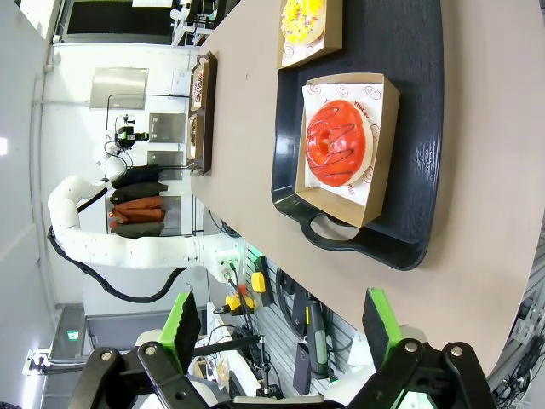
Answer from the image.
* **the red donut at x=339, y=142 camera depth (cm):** 30
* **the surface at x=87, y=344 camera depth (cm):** 381
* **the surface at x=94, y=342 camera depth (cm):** 405
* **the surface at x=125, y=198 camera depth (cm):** 407
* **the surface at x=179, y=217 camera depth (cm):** 450
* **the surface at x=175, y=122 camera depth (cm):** 429
